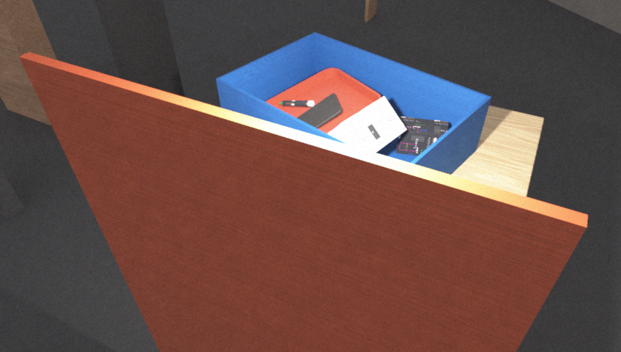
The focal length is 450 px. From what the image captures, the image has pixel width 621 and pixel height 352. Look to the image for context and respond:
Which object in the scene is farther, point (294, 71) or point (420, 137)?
point (294, 71)

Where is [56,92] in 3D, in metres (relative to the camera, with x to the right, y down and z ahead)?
(-0.443, -0.146, 0.786)

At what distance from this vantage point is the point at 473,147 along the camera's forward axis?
1.206 m

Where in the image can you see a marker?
[297,103]

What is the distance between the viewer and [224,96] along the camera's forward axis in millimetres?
1238

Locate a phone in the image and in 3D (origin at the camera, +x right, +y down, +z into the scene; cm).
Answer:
(322, 111), at (3.2, -17.2, 120.8)

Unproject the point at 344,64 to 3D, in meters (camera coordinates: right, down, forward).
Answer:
(0.107, -0.350, 1.410)

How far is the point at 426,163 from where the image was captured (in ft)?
3.257

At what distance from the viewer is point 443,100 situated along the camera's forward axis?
122.4 centimetres

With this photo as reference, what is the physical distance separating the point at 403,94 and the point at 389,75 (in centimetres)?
7.0

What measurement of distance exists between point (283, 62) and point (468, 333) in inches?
38.61

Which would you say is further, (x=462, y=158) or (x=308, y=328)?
(x=462, y=158)

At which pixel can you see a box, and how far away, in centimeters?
(419,135), 117.9 centimeters

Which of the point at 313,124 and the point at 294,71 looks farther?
the point at 294,71

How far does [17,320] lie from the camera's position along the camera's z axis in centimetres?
189.3

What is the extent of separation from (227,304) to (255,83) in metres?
0.656

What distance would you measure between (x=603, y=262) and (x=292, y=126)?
1.780 m

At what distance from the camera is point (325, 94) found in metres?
1.351

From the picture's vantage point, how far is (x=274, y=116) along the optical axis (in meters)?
1.121

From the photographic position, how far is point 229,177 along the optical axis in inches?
27.45
